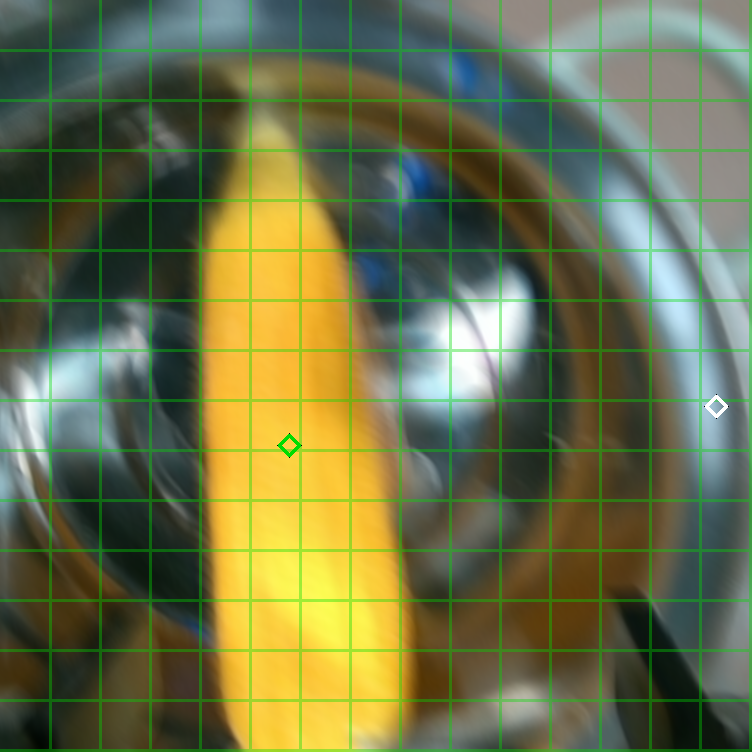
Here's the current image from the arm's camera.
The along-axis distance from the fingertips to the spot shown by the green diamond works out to 5.5 cm.
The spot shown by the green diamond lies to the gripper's left.
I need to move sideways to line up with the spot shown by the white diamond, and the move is 7.7 cm right.
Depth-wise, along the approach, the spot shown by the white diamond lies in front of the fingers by 2.3 cm.
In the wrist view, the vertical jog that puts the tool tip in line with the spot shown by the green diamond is 2.1 cm up.
